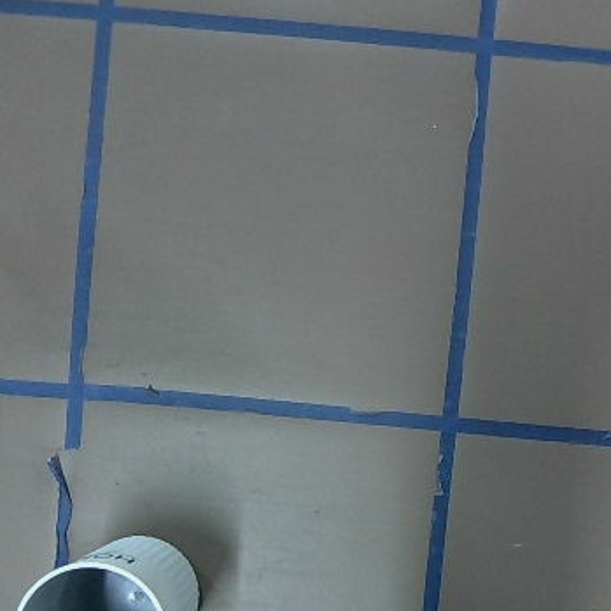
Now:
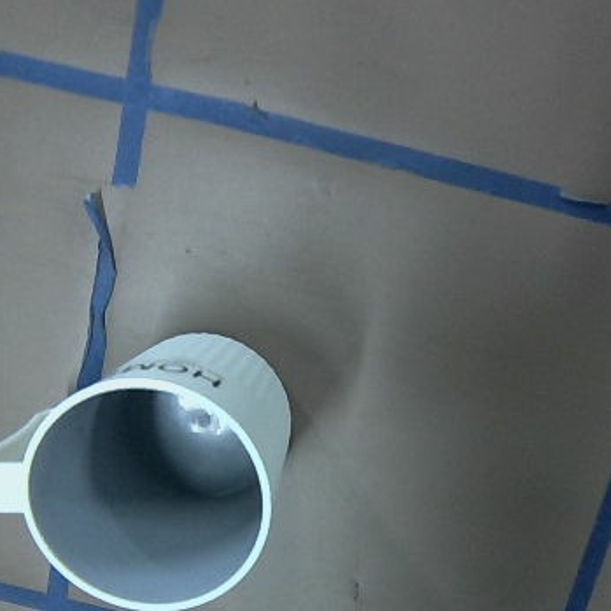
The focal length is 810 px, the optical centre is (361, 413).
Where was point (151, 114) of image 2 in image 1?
[86, 402]
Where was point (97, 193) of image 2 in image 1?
[55, 456]
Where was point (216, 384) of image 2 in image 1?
[130, 561]
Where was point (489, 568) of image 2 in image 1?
out of view
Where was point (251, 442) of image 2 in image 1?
[153, 594]
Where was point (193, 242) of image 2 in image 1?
[120, 476]
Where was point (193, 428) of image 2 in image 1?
[132, 603]
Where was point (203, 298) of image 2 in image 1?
[130, 511]
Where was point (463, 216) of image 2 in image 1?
[290, 434]
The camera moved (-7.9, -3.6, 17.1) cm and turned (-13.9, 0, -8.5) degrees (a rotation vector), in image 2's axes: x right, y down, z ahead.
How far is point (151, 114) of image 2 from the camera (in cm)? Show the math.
Same point in image 1: (86, 402)
Lens distortion: small
With the camera's turn undone = (86, 402) rotated by (13.9, 0, 8.5) degrees = (95, 159)
Parallax in x = 95 - 151 = -56 px
Pixels from centre = 95 - 361 = -266 px
Depth = (focal length · move right - pixels from centre · move ahead) / parallax = (810 · (-7.9) - (-266) · 17.1) / (-56) = (-6399 - (-4548.6)) / (-56) = -1850.4 / (-56) = 33.0 cm
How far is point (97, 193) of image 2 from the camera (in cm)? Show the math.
Same point in image 1: (55, 456)
Lens distortion: small
With the camera's turn undone = (55, 456) rotated by (13.9, 0, 8.5) degrees = (60, 211)
Parallax in x = 60 - 97 = -37 px
Pixels from centre = 60 - 361 = -301 px
Depth = (focal length · move right - pixels from centre · move ahead) / parallax = (810 · (-7.9) - (-301) · 17.1) / (-37) = (-6399 - (-5147.1)) / (-37) = -1251.9 / (-37) = 33.8 cm
